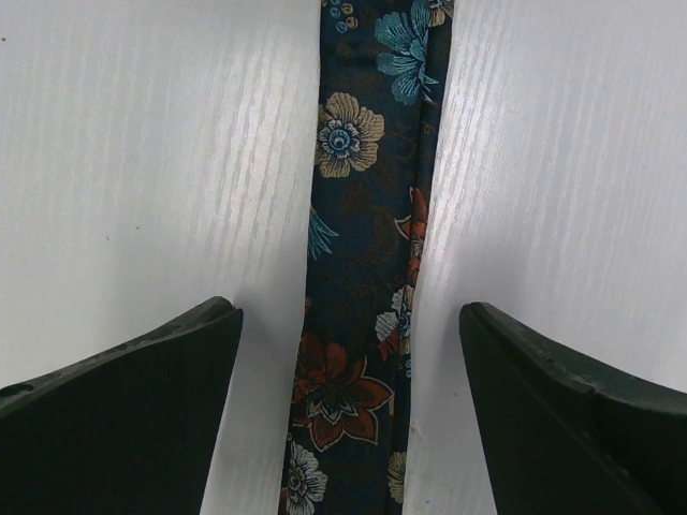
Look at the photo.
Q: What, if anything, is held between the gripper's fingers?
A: Nothing
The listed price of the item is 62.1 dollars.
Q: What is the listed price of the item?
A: The listed price of the item is 62.1 dollars.
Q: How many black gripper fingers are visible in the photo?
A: Two
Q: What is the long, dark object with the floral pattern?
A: It is a strip of folded fabric.
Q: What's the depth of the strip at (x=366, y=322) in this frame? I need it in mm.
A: 145
